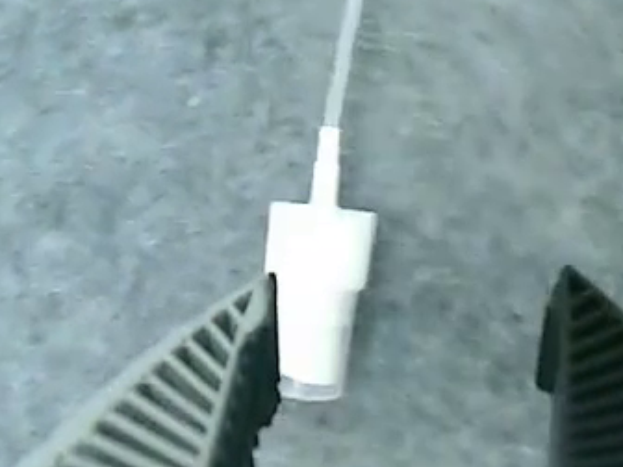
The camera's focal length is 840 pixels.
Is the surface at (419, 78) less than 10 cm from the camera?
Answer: No
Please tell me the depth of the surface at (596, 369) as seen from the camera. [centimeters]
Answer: Approx. 11.2 cm
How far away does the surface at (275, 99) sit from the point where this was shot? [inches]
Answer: Approx. 7.9 in
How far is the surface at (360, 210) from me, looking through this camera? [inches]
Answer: Approx. 7.8 in
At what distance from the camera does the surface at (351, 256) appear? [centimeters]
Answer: Approx. 19.1 cm
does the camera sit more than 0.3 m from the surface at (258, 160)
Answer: No
